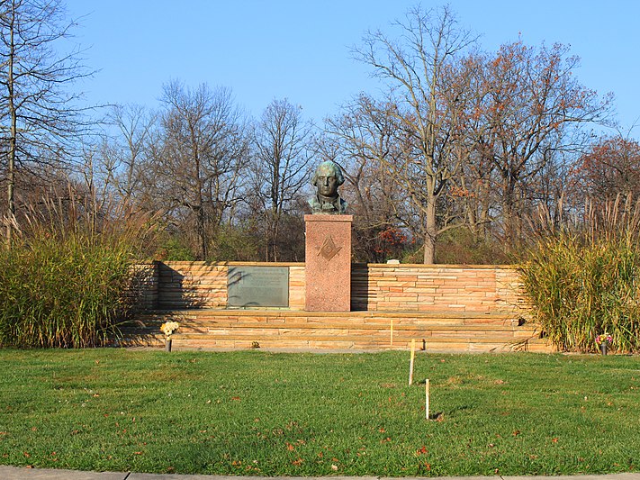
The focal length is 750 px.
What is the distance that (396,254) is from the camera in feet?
130

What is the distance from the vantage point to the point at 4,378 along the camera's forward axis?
9.80 meters

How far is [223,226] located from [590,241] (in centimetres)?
2846

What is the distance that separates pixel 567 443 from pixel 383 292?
1085cm

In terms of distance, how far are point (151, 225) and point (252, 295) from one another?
346cm

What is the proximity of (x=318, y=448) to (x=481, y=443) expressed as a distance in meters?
1.43

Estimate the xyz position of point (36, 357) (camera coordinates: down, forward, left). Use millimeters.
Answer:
(1844, 11862, 4467)

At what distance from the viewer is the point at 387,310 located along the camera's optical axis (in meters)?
17.1

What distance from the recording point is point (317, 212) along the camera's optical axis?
1694 cm

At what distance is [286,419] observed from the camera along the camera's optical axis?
7.42 meters

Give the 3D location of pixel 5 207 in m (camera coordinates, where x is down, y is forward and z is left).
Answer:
(-0.87, 20.30, 8.46)

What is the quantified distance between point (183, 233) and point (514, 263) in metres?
24.9

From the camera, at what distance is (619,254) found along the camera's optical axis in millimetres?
13029

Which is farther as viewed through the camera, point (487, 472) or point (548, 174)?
point (548, 174)

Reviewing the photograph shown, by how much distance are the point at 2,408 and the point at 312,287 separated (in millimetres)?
9006

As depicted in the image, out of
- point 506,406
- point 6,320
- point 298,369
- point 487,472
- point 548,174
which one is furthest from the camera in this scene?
point 548,174

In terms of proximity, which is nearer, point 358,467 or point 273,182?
point 358,467

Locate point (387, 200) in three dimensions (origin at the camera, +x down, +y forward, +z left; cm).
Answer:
(-190, 3590, -324)

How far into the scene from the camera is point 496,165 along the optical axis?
34.3 metres

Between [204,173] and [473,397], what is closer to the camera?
[473,397]

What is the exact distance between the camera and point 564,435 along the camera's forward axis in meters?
6.86

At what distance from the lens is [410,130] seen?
3482 cm

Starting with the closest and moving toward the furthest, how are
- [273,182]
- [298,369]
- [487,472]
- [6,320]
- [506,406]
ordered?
[487,472]
[506,406]
[298,369]
[6,320]
[273,182]
